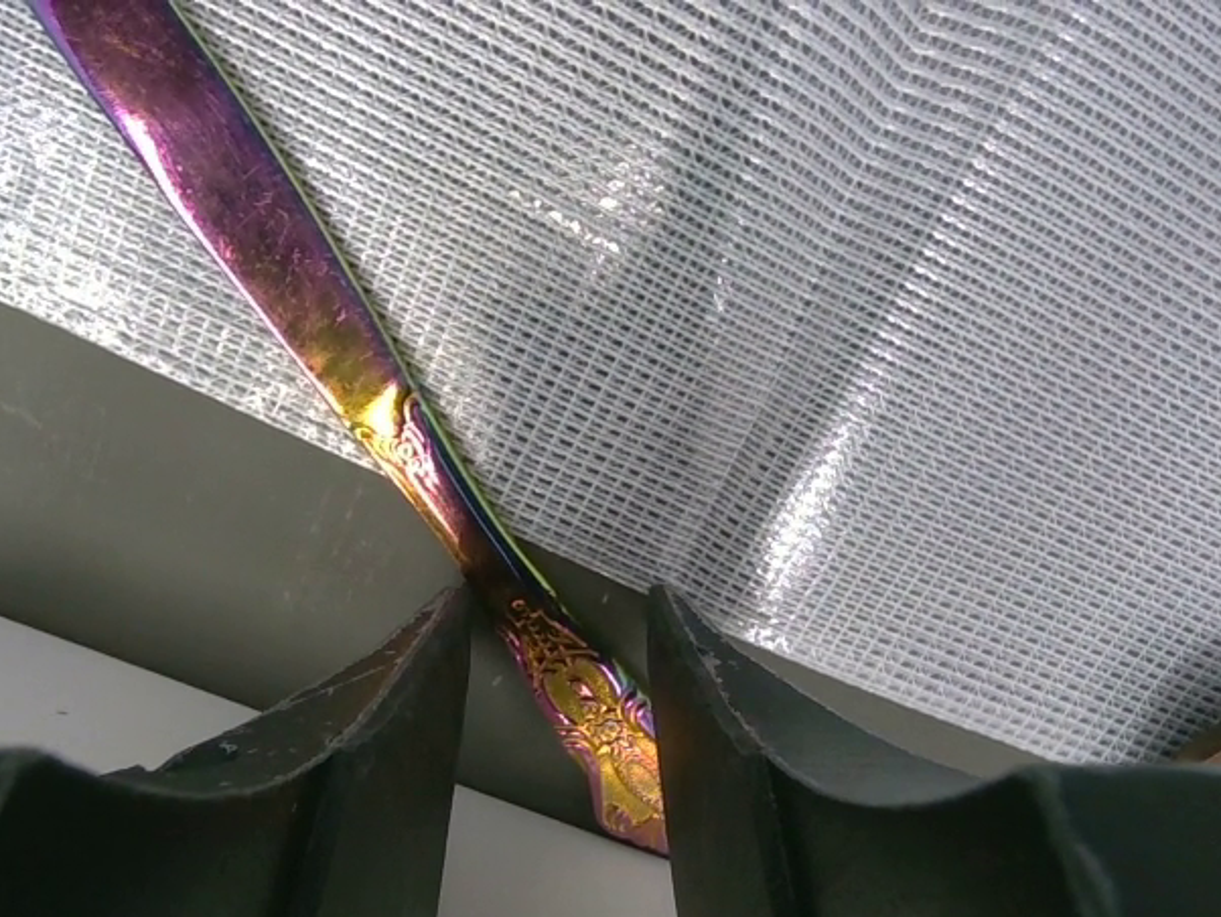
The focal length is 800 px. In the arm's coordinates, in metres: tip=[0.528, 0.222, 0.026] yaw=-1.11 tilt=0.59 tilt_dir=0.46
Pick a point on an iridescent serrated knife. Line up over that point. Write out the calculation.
Iridescent serrated knife: pixel (136, 55)
Spot straight below the gripper: (556, 601)
Gap right in the image: about -0.064 m
Gap up in the image: about 0.091 m
Image right, in the arm's axes = (cos(yaw), sin(yaw)) = (cos(-1.11), sin(-1.11)) = (0.445, -0.896)
Image up, in the arm's axes = (-sin(yaw), cos(yaw)) = (0.896, 0.445)
Move = gap right * image right + gap up * image up = -0.064 * (0.445, -0.896) + 0.091 * (0.896, 0.445) = (0.053, 0.098) m
Goal = tip + move = (0.528, 0.222) + (0.053, 0.098) = (0.581, 0.320) m
Distance to move = sqrt(0.053^2 + 0.098^2) = 0.111 m
Lined up to begin with (within 0.02 m)? 0.111 >= 0.02, so no
